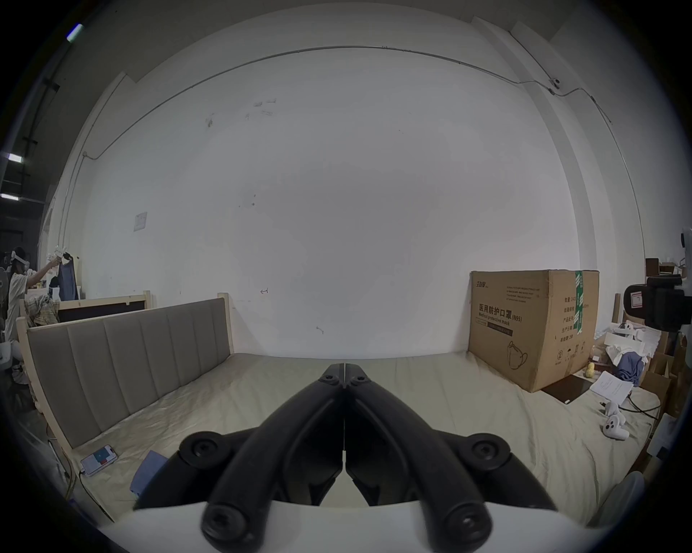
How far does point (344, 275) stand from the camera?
44.95 inches

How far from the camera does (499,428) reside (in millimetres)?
391

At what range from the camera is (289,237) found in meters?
1.149

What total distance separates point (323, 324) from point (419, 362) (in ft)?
1.888

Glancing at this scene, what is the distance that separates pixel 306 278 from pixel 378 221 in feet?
1.727

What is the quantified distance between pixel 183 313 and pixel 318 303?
2.339ft

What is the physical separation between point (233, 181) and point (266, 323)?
97.1cm

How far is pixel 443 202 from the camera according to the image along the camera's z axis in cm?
111.7

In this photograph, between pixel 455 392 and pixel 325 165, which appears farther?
pixel 325 165

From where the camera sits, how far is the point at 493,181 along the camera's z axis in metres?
1.095

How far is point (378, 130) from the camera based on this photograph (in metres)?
1.125

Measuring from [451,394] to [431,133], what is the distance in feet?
5.040

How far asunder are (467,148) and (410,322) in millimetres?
1270

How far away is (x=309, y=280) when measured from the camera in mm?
1147

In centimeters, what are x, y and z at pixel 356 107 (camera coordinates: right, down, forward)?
(7.5, -120.5, 112.9)

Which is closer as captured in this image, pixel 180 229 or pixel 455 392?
pixel 455 392

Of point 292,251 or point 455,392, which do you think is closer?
point 455,392

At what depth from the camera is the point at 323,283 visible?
1.145 m

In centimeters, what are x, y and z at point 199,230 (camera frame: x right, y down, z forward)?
(-101.3, -32.4, 116.3)

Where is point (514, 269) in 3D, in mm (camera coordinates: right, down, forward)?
(1156, -52, 1103)

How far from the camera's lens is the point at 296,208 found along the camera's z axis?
1.145 metres
